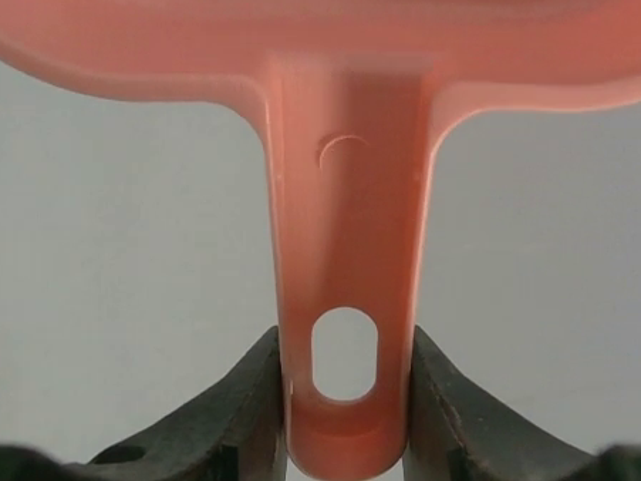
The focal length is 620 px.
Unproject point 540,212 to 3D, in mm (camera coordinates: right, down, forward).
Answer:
(91, -11, 249)

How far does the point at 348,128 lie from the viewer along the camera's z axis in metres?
0.095

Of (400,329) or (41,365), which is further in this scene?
(41,365)

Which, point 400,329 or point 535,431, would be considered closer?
point 535,431

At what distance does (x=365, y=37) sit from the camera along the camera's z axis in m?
0.093

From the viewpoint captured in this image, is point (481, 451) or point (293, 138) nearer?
point (481, 451)

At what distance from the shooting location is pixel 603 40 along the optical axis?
0.298 feet

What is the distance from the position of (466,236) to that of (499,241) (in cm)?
1.4

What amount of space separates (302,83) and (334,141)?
0.010 meters

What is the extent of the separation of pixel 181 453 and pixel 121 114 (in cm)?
29.5

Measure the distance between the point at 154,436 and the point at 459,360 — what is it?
8.32 inches

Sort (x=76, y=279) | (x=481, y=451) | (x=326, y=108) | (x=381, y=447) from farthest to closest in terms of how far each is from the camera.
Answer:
1. (x=76, y=279)
2. (x=381, y=447)
3. (x=326, y=108)
4. (x=481, y=451)

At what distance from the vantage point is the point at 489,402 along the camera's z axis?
0.092 metres

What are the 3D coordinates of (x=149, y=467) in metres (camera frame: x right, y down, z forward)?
(-0.018, 0.024, 0.065)

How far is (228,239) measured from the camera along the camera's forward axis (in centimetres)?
31.7

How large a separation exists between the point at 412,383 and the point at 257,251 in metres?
0.206

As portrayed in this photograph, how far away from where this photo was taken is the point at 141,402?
0.358 meters

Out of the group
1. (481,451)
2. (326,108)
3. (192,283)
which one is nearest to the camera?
(481,451)

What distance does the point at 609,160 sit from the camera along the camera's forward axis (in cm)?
23.5

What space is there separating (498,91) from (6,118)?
0.356 m

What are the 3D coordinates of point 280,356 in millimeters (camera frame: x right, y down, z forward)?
(-7, 22, 116)

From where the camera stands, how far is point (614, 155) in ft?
0.770

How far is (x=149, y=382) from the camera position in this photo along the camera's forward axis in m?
0.353
